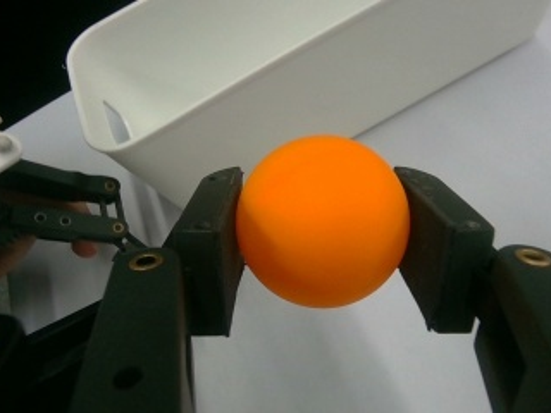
bin (x, y) = (288, 71)
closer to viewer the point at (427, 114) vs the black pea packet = can't see any black pea packet
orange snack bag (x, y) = not found
the orange ball depth estimate = 78 millimetres
